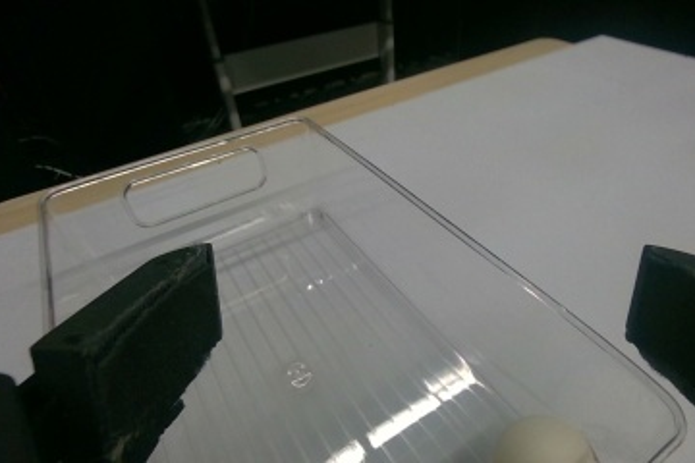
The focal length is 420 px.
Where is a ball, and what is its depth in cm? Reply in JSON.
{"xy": [545, 444], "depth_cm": 15.0}
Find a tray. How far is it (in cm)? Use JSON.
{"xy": [363, 222], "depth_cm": 32.0}
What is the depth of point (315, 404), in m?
0.21
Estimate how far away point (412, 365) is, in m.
0.22
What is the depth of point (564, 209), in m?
0.32
